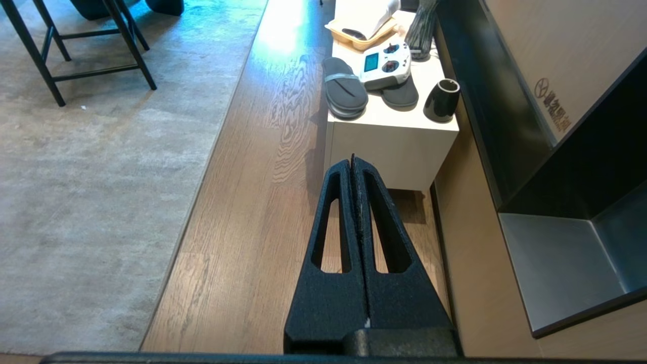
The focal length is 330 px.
the point at (500, 40) camera distance: 84.5 cm.
camera range to the floor at (242, 212): 118.7 cm.
straight-line distance the floor at (242, 212) to the point at (184, 150): 40.8 cm.
the point at (184, 150) distance to camera: 134.9 cm.
the point at (248, 245) distance to camera: 111.0 cm.
depth order the point at (613, 328) vs the point at (235, 291) - farther: The point at (235, 291).
depth reading for the point at (594, 40): 55.9 cm.
